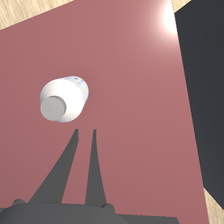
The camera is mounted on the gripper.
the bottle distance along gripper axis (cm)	6.5
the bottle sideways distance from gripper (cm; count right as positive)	-2.9
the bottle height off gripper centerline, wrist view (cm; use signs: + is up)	2.7
